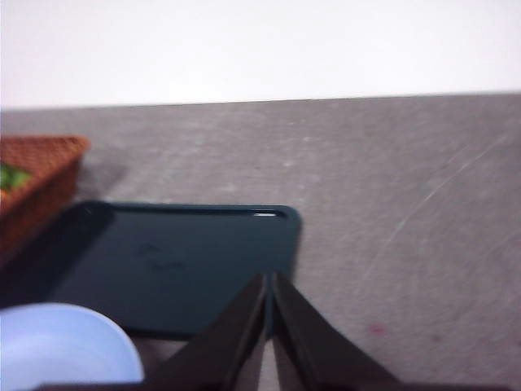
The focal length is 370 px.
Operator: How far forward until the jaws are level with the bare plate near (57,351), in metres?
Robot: 0.100m
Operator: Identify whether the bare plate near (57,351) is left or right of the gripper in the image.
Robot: left
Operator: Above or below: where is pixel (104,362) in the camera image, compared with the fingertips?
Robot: below
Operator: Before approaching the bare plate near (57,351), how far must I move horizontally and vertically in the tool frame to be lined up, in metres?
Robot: 0.150m to the left, 0.127m down
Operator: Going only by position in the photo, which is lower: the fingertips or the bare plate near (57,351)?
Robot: the bare plate near (57,351)
